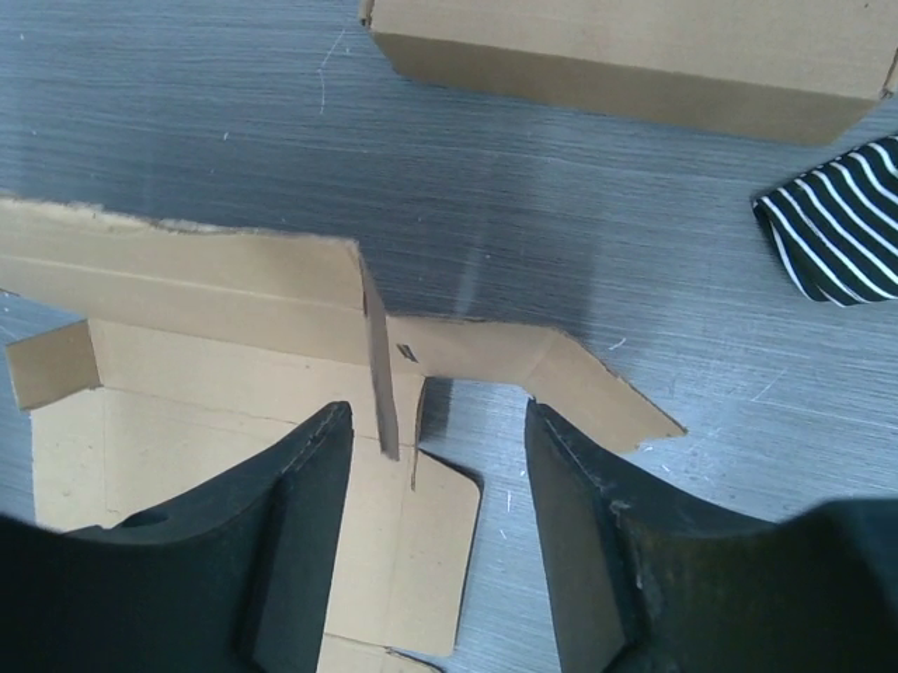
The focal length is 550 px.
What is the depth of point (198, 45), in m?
0.40
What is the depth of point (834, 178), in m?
0.30
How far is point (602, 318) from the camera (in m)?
0.36
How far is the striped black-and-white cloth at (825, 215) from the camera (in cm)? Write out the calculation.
Actual size ~ 7.5 cm
Opposite edges: (825, 164), (825, 300)
Size in pixels = 300 - 164 = 136 px
Distance from the camera = focal length * actual size / size in pixels = 550 * 7.5 / 136 = 30.3 cm
